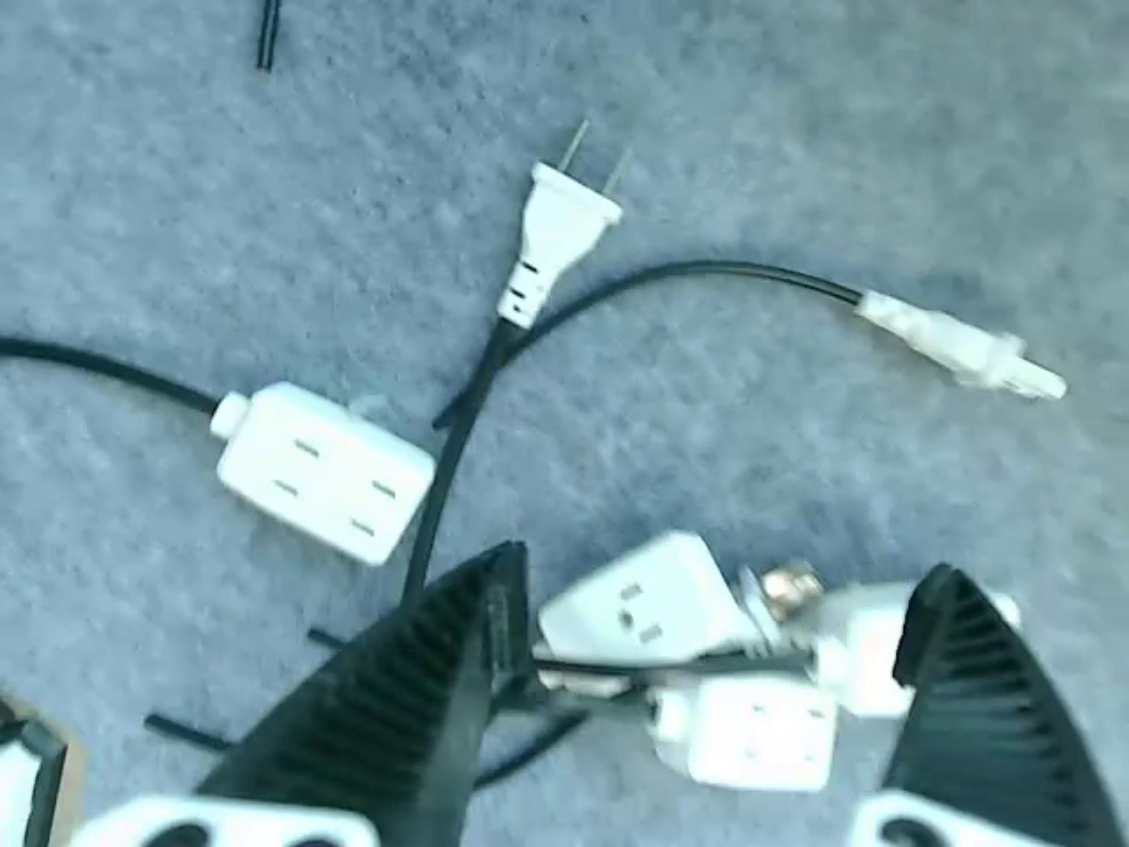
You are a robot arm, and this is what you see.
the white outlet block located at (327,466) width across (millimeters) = 33
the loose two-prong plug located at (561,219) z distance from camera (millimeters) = 203
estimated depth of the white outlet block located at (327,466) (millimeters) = 202
